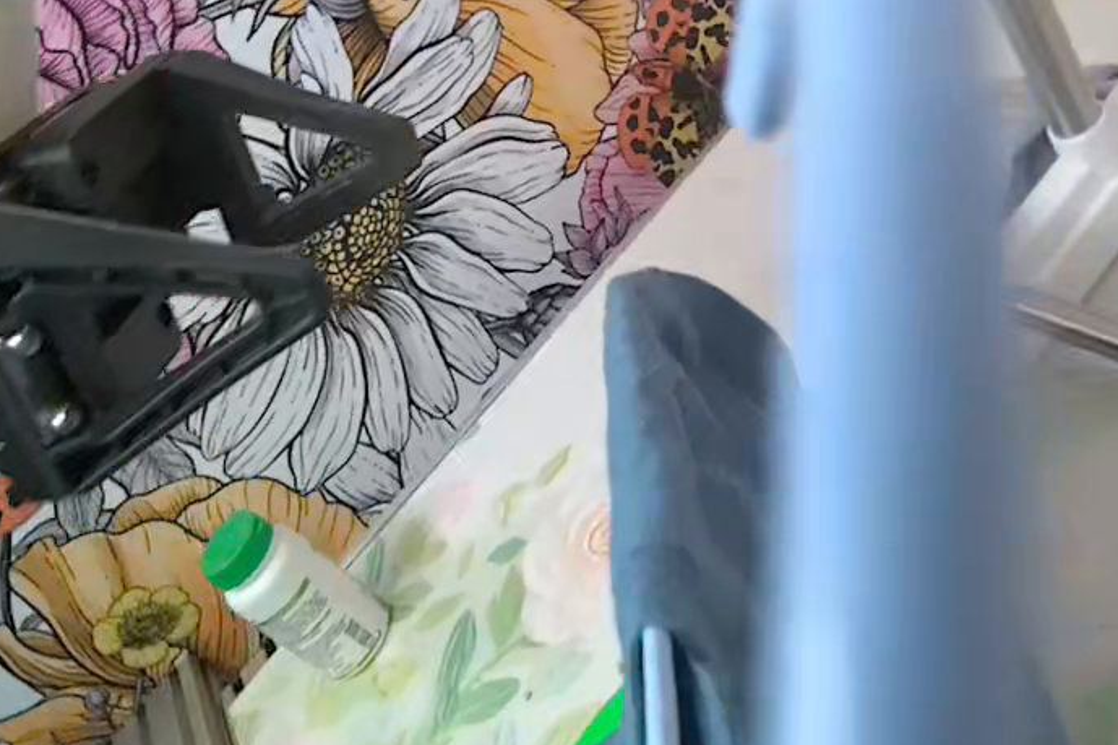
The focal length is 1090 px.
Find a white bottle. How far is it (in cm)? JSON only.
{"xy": [294, 594], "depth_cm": 58.9}
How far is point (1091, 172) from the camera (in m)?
0.496
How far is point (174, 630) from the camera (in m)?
0.735
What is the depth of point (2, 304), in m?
0.251
